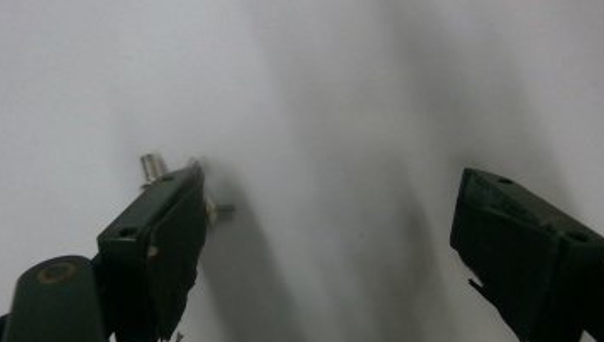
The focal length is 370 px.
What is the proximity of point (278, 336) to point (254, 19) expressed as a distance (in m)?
0.097

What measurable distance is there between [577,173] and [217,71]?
121 millimetres

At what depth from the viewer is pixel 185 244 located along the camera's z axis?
7.8 centimetres

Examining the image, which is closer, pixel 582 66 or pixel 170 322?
pixel 170 322

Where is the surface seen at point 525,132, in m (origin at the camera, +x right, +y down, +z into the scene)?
(0.073, -0.012, 0.122)

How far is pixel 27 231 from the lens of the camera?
0.340 ft

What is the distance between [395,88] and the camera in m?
0.118

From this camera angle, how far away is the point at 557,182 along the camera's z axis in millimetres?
121

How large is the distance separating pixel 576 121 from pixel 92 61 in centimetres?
15.6

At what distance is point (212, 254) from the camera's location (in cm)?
10.8

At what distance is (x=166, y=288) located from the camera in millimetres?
68

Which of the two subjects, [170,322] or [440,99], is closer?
[170,322]

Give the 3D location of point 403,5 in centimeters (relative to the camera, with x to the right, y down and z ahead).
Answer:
(3.3, -5.4, 12.1)

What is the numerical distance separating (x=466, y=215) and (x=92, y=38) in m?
0.118

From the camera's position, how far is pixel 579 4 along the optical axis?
0.418 ft

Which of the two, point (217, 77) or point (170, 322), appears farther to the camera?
point (217, 77)

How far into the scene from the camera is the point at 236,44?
114 millimetres

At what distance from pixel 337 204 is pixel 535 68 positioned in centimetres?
8.1

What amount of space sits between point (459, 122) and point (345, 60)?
0.137 feet

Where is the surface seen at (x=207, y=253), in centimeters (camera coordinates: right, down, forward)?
(-2.8, 2.4, 10.8)

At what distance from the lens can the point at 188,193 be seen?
8.1 cm
